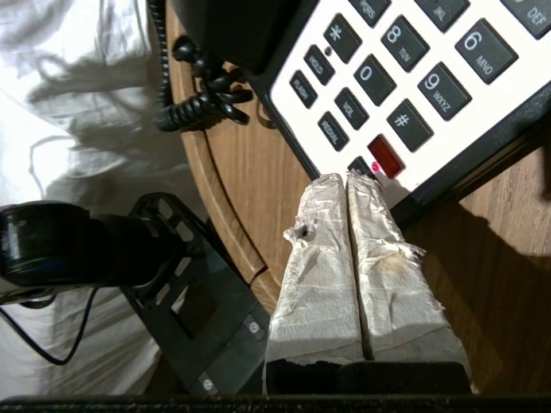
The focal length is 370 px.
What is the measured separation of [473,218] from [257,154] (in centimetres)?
12.8

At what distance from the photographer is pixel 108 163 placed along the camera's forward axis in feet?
1.64

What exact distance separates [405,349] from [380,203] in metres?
0.04

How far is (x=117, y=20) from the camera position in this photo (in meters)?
0.38

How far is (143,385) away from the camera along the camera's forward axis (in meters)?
0.94

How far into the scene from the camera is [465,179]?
114mm

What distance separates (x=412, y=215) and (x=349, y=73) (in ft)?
0.19

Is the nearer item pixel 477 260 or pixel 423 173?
pixel 423 173

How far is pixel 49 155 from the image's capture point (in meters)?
0.48

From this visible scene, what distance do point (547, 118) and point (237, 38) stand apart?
0.402ft

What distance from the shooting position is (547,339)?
5.26 inches

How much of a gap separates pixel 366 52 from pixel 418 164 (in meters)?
0.04

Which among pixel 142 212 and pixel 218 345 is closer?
pixel 218 345

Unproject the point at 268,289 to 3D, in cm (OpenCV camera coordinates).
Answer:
(-0.4, 5.0, 22.5)

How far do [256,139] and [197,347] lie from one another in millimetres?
310

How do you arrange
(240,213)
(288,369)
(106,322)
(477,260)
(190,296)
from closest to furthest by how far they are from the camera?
(288,369) < (477,260) < (240,213) < (190,296) < (106,322)

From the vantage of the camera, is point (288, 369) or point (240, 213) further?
point (240, 213)

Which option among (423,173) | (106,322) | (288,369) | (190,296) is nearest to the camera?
(288,369)

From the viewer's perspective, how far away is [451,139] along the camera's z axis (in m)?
0.11

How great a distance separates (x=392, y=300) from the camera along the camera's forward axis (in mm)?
75

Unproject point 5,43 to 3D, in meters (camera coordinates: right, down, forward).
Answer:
(-0.249, -0.151, 0.365)

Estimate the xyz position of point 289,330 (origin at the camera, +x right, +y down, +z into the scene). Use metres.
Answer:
(0.003, 0.024, 0.071)

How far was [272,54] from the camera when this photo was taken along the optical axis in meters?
0.17
